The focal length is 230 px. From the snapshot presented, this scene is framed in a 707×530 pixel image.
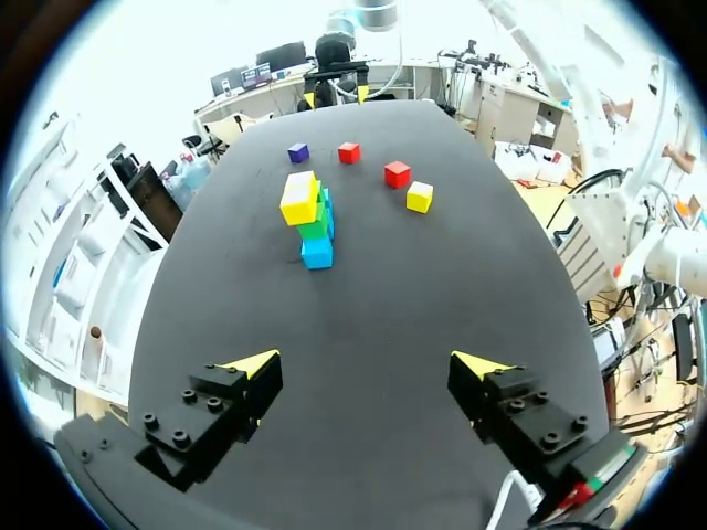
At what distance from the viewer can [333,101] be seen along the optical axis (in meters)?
1.94

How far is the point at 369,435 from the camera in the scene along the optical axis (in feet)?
0.58

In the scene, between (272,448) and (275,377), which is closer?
(275,377)

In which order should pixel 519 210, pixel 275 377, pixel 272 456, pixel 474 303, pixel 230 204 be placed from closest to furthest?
pixel 275 377
pixel 272 456
pixel 474 303
pixel 519 210
pixel 230 204

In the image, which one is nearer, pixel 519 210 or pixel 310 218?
pixel 310 218

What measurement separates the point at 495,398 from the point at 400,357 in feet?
0.53

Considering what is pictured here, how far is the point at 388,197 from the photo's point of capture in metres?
0.35

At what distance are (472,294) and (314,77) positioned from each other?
1.635 ft

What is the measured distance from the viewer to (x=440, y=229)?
305mm

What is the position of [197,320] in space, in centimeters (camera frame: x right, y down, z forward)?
(-22.8, 6.9, 25.3)

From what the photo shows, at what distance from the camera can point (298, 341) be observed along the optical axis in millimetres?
234

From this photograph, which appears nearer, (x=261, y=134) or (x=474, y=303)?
(x=474, y=303)

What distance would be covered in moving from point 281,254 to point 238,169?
34.3 cm

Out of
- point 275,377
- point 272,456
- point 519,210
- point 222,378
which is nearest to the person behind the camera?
point 222,378

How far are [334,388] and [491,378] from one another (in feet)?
0.57

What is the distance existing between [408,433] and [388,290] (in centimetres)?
15.4

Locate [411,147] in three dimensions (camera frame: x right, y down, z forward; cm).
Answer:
(10.0, -26.2, 44.0)

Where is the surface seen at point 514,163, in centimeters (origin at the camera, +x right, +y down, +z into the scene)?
(123.7, -87.8, 148.2)

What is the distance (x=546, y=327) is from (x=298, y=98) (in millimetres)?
3001

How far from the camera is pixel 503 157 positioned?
59.26 inches

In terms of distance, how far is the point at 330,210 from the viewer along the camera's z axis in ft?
1.04

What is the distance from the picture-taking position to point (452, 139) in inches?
18.11

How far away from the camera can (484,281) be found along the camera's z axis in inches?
10.02
